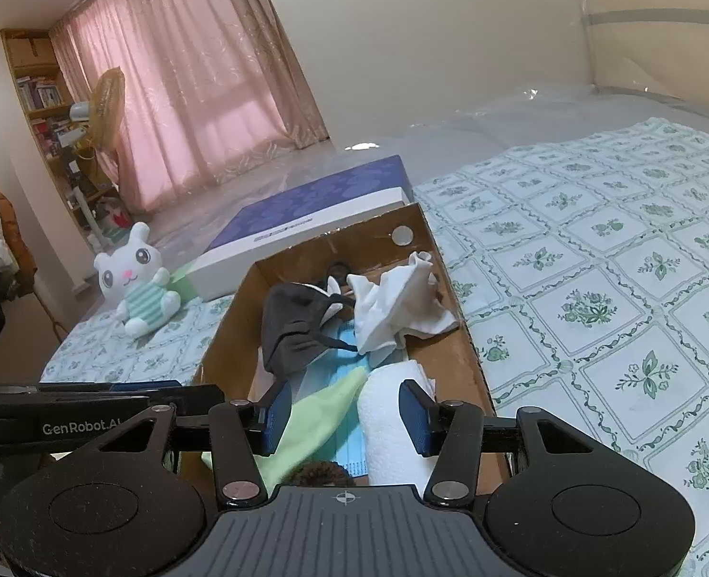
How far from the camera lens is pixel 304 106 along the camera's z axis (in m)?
1.767

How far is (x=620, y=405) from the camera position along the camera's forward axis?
177mm

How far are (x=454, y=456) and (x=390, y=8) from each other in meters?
1.421

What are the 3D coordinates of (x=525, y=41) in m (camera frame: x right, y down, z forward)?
(0.694, -0.999, 1.064)

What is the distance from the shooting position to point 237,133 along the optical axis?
1.874m

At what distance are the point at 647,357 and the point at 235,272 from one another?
517 mm

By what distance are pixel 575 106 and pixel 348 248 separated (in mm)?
949

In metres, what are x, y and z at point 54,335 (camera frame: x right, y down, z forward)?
(-1.455, 0.212, 1.269)

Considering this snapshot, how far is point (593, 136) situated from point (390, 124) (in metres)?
0.798

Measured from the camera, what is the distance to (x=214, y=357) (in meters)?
0.301

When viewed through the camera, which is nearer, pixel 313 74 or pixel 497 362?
pixel 497 362

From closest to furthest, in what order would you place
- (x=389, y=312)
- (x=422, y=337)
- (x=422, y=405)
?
(x=422, y=405) → (x=389, y=312) → (x=422, y=337)

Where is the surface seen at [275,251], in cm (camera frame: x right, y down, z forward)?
(-11.0, -5.3, 49.3)

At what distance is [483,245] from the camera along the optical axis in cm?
38.8

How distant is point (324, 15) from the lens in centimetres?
100.9

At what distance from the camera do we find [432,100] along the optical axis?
1.185m

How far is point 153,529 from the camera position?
0.040 metres

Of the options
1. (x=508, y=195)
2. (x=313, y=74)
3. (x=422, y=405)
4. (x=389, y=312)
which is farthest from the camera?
(x=313, y=74)

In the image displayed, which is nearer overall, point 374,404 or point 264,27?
point 374,404

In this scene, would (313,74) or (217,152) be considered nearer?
(313,74)

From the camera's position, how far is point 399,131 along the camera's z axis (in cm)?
118.7

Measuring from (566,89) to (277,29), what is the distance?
1.461 metres

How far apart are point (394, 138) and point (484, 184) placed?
2.158ft
